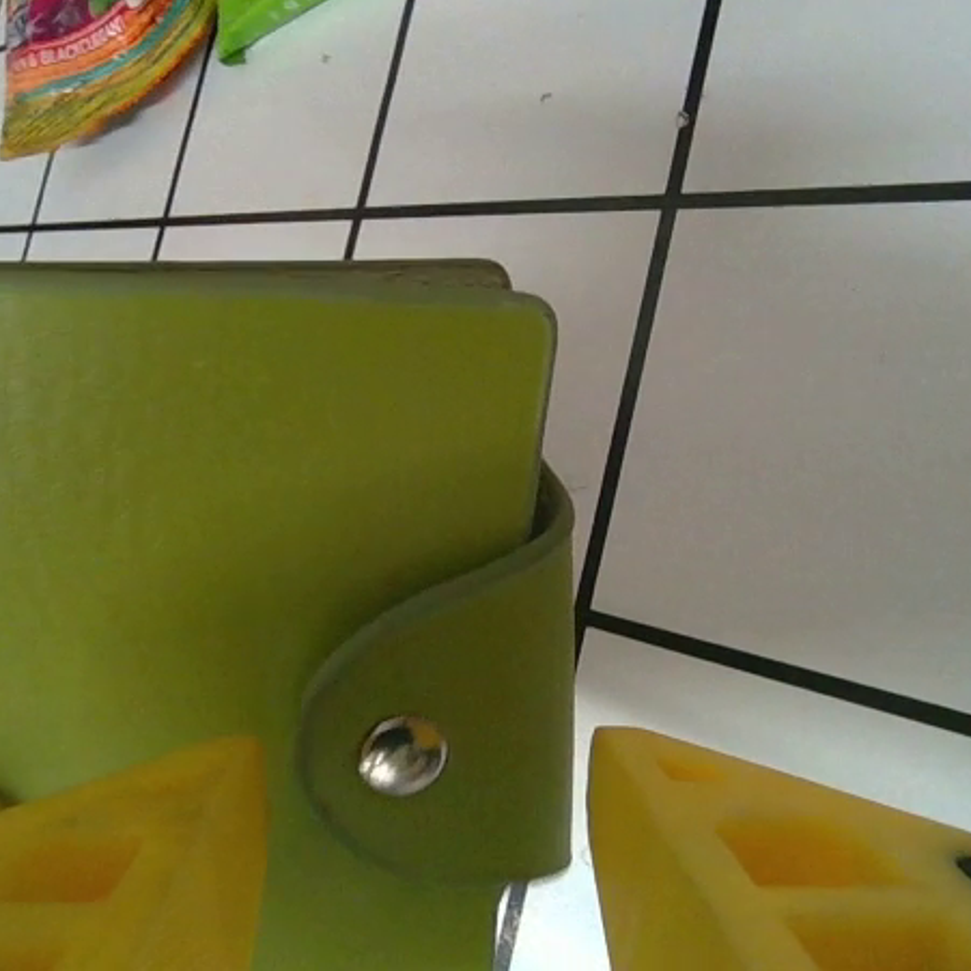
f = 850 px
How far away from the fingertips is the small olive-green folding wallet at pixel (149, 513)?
1.6 in
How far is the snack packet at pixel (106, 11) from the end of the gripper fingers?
12.2 in
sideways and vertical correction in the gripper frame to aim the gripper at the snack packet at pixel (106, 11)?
left by 4.4 in, then up by 3.2 in
